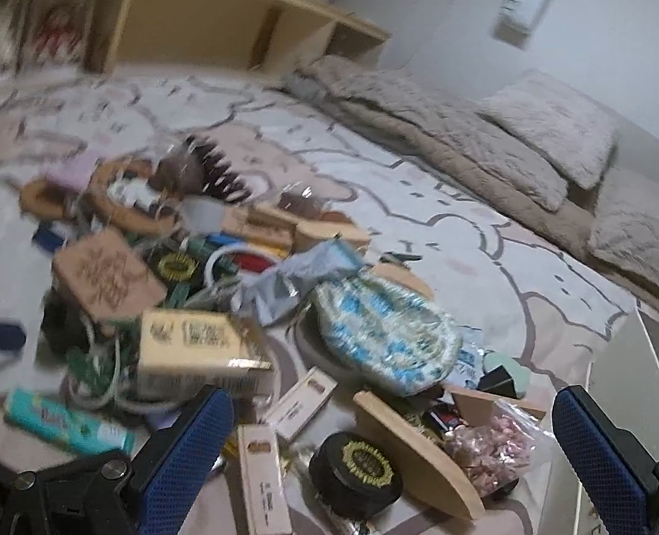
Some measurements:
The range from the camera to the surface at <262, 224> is 38.2 centimetres.
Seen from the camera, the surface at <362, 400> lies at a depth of 20.8 centimetres.
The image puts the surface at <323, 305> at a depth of 25.8 centimetres.
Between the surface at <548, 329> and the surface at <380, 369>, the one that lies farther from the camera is the surface at <548, 329>.
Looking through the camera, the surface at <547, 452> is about 18.2 centimetres away.
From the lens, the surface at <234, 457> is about 18.0 centimetres away.
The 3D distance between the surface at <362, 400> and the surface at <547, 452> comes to 12.1 centimetres.
